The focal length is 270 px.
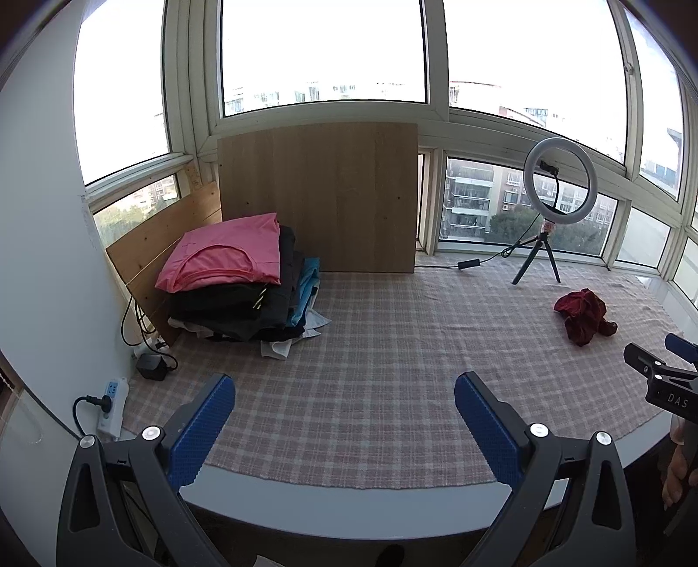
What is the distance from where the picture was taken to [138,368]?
40.6 cm

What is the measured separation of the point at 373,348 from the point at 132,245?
503mm

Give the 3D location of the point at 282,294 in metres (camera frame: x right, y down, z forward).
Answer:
(-0.109, -0.004, 0.457)

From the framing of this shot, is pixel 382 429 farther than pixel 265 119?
No

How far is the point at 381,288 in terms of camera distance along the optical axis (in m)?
0.63

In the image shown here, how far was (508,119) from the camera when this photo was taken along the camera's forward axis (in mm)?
522

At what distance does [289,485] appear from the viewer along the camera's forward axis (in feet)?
0.97

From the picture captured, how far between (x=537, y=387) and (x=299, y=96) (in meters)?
0.86

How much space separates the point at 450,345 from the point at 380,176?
406 mm

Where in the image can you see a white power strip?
(114, 406)

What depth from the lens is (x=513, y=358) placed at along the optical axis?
0.45 meters

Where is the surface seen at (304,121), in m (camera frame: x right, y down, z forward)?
(-0.100, -0.436, 0.557)

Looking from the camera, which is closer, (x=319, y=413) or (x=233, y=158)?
(x=319, y=413)

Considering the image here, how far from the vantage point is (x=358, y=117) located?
54.6 cm

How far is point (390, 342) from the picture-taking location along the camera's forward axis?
49.2 cm

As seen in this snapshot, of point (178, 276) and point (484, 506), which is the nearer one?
point (484, 506)

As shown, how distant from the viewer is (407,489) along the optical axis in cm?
28.6

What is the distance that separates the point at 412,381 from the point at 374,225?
38.2 cm
